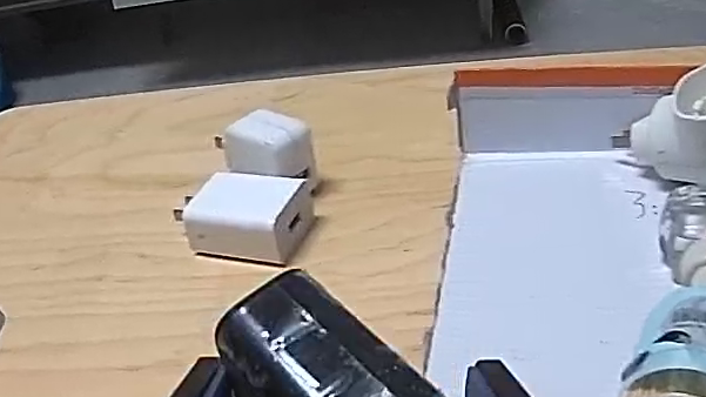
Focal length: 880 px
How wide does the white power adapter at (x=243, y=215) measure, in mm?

I'd estimate 42 millimetres.

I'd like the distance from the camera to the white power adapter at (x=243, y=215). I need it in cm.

40 centimetres, roughly.

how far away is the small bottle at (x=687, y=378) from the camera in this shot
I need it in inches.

Its depth is about 10 inches.

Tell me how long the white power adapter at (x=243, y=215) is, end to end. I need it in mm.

63 millimetres end to end.

